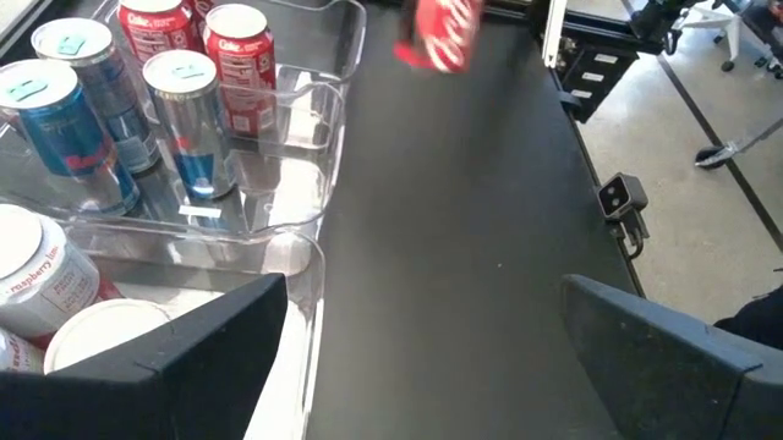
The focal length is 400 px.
the blue soda can at (x=47, y=110) left-right offset relative to the gripper ... 24.8 cm left
the pinkish can at (x=53, y=282) lateral position vs fingertips ... 21.4 cm left
fingertip-to-red soda can at (x=438, y=23) displacement ... 2.2 cm right, then 9.7 cm up, then 24.0 cm forward
the pinkish-red can at (x=159, y=25) horizontal side vs hand ... left
the blue soda can at (x=47, y=110) above/below tool axis (wrist cam) ... 3.7 cm up
the pinkish can at (x=53, y=282) approach depth from the jaw tips ... 11.0 cm
